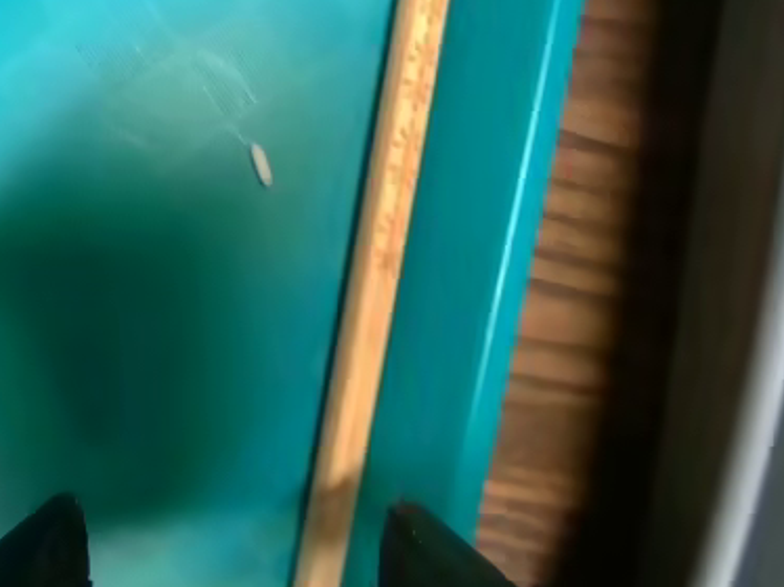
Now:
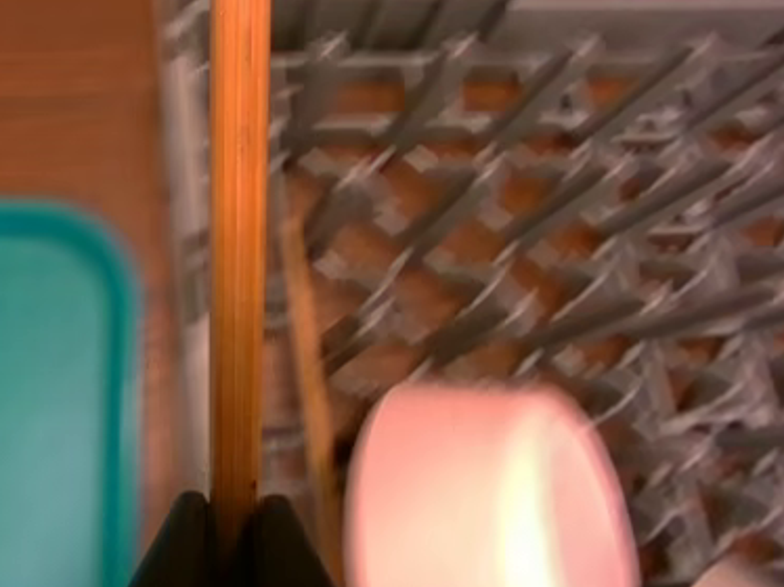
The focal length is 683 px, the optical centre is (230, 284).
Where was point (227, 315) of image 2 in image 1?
moved
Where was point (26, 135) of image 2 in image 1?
out of view
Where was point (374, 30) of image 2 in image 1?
out of view
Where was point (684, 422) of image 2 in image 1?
out of view
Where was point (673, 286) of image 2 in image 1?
out of view
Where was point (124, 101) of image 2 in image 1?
out of view
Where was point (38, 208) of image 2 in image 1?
out of view
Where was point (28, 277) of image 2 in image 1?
out of view
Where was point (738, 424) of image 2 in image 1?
out of view
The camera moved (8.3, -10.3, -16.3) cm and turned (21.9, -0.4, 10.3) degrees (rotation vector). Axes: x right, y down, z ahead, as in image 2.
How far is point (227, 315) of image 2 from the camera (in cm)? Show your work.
In image 1: it moved, so can't triangulate
Depth ≈ 7.8 cm
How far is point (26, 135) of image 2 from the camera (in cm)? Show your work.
In image 1: out of view, so can't triangulate
Depth ≈ 33.2 cm
